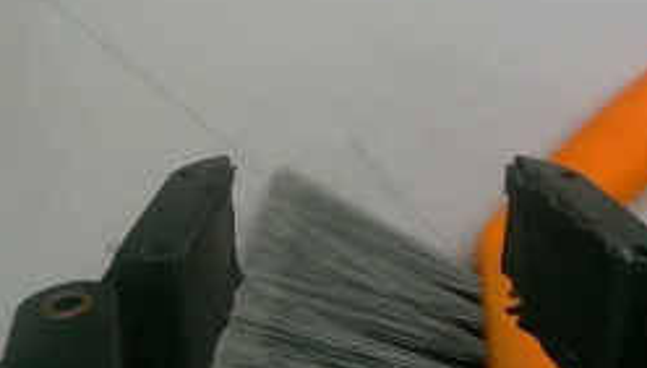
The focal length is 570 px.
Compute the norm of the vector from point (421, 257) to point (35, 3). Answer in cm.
18.2 centimetres

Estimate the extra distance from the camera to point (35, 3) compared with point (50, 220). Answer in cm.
5.2 centimetres

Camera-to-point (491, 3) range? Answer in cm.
20.8 centimetres

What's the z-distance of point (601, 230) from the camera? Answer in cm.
7.4 centimetres

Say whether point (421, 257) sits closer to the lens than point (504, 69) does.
yes

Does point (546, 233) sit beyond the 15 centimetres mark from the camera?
no

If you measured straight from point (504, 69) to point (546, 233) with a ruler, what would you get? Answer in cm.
11.9 centimetres

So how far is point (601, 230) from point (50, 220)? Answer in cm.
15.4 centimetres

